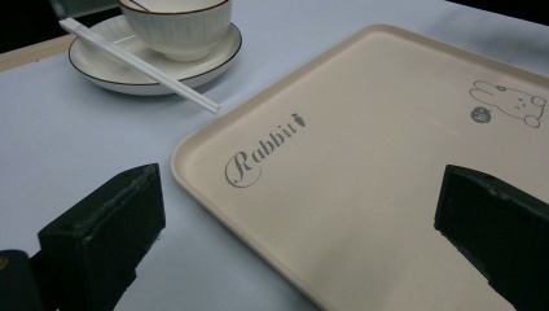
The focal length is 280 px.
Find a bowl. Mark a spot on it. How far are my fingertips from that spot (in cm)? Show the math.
Where the fingertips would meet: at (298, 174), depth: about 11.4 cm
Bowl: at (180, 26), depth: about 26.7 cm
Ahead = object depth - fingertip depth = 26.7 - 11.4 = 15.3 cm
Right of the fingertips: about -9.9 cm
Down from the fingertips: about -13.1 cm
Total distance = sqrt(ahead^2 + right^2 + down^2) = sqrt(15.3^2 + (-9.9)^2 + (-13.1)^2) = 22.4 cm
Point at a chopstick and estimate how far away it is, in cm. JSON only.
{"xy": [69, 23], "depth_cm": 31.2}
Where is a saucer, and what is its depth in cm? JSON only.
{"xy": [101, 68], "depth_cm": 30.6}
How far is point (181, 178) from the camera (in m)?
0.22
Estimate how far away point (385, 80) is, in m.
0.33
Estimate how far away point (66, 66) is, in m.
0.32
